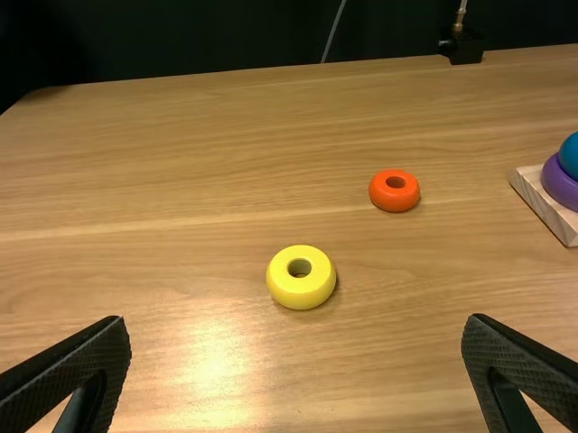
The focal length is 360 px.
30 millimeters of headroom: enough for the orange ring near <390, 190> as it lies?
yes
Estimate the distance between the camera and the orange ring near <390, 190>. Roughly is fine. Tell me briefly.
Estimated at 296 millimeters.
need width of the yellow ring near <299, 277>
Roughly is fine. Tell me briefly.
Around 46 millimeters, I'd say.
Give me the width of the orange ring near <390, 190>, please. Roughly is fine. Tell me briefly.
I'd put it at 42 millimeters.
